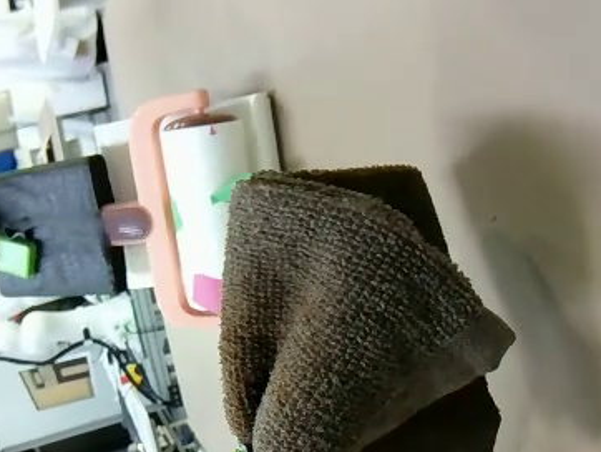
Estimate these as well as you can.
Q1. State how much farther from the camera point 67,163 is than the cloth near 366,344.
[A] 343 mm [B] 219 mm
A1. [B] 219 mm

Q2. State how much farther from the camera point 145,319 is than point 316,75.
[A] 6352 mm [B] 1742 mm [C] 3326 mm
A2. [B] 1742 mm

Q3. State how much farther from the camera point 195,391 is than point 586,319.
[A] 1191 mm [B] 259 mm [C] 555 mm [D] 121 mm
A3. [C] 555 mm

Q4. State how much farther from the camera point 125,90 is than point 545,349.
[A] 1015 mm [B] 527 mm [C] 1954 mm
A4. [B] 527 mm

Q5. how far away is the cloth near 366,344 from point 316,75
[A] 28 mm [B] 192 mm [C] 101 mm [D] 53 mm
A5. [B] 192 mm

